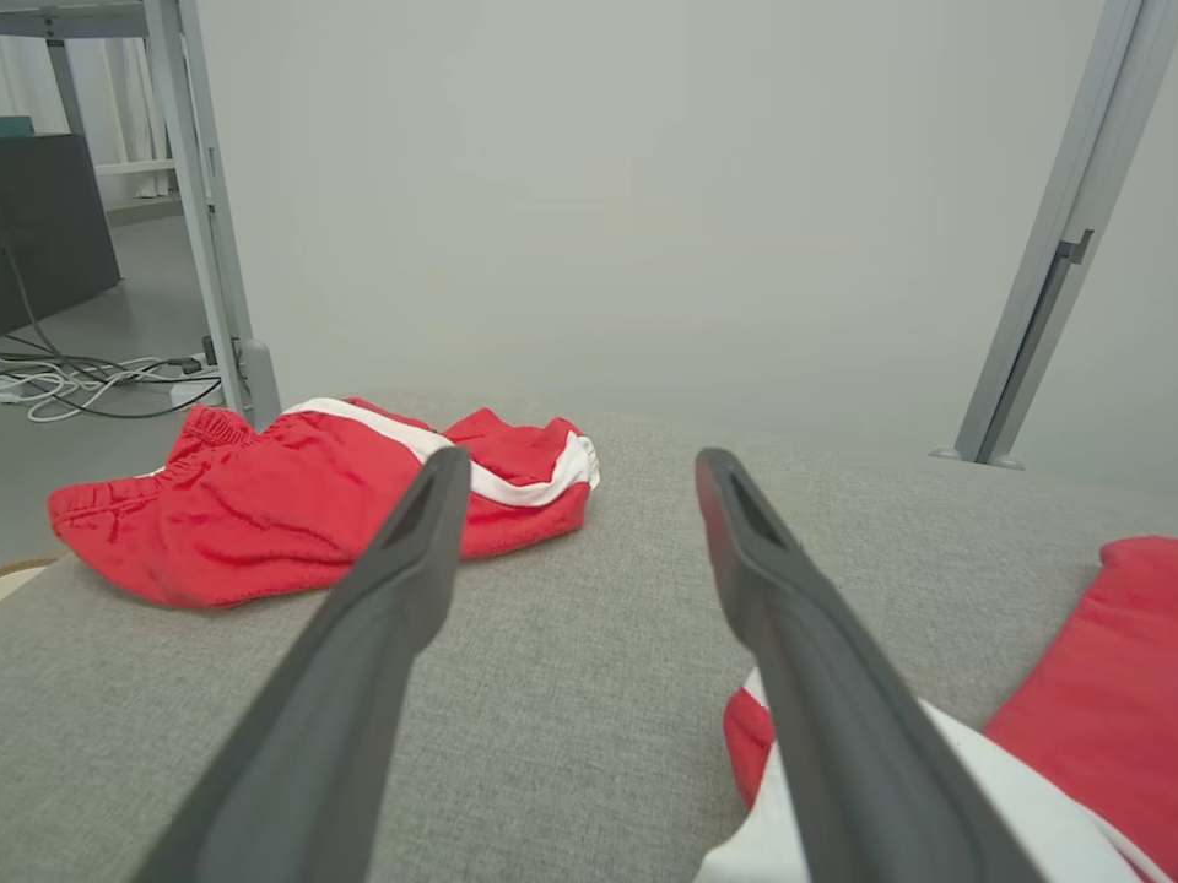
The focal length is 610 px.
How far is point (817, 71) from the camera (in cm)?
59.1
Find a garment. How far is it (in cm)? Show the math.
Pixel: (219, 531)
Opposite edges: (57, 535), (582, 435)
Size in pixels = √((582 - 57)² + (535 - 435)²) = 534 px
Actual size ≈ 25.8 cm
Depth = focal length · actual size / size in pixels = 610 · 25.8 / 534 = 29.5 cm
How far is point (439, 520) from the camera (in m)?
0.085
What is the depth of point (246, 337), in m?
0.910
